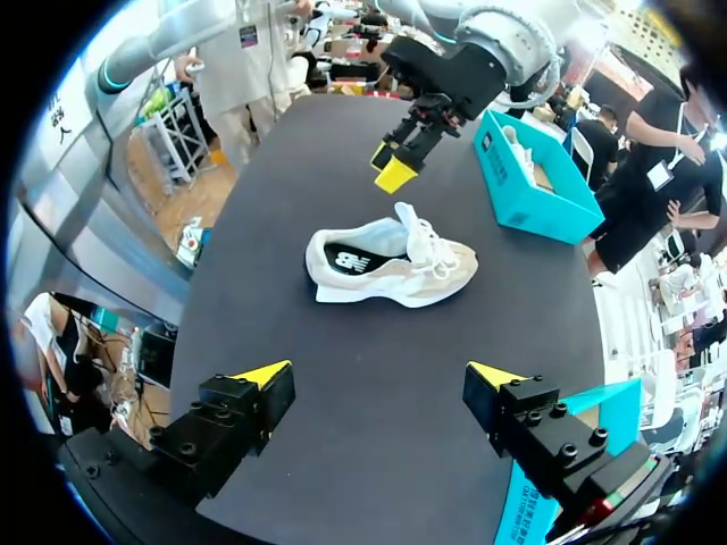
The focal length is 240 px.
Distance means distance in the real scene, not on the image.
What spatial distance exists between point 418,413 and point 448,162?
60.0 centimetres

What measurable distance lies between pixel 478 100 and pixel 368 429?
0.45 metres

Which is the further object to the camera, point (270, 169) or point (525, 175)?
point (270, 169)

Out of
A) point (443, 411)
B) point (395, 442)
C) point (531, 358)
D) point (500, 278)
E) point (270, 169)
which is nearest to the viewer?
point (395, 442)

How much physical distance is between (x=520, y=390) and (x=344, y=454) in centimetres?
33.9

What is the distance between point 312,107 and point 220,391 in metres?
0.90

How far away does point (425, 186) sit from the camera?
52.8 centimetres

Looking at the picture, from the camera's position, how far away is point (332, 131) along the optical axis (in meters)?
0.59

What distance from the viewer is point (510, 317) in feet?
1.36

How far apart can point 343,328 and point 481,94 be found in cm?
36.9

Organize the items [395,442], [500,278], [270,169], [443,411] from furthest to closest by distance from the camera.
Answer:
[270,169]
[500,278]
[443,411]
[395,442]

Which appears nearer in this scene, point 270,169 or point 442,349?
point 442,349

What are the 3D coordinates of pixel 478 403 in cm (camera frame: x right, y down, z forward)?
(4.2, 5.3, 8.6)

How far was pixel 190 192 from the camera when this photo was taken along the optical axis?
1.38 metres

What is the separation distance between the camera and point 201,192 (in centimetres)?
138.5

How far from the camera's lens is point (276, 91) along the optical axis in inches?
27.95

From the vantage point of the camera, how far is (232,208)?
1.477 ft

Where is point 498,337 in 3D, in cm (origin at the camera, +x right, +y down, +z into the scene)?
(21.8, 10.8, 39.6)

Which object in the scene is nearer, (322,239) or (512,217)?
(322,239)

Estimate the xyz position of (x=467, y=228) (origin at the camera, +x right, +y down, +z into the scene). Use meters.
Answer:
(0.190, -0.110, 0.489)

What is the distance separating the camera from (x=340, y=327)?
37.6cm

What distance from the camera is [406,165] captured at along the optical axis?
0.746 feet

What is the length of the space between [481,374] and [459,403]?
314 millimetres
